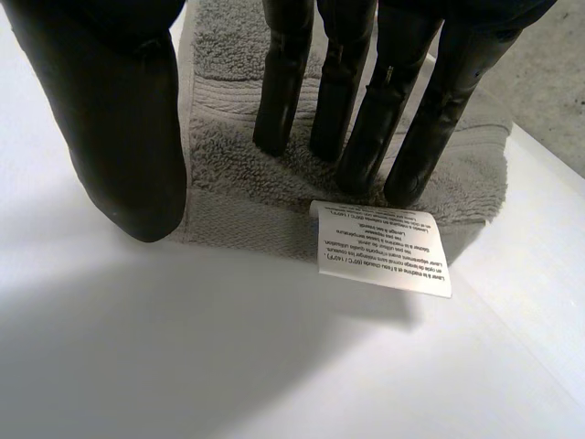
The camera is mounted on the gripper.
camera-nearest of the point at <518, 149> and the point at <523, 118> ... point at <518, 149>
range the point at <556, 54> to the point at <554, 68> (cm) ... 2.0
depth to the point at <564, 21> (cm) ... 54.4
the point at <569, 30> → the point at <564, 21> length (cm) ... 1.6
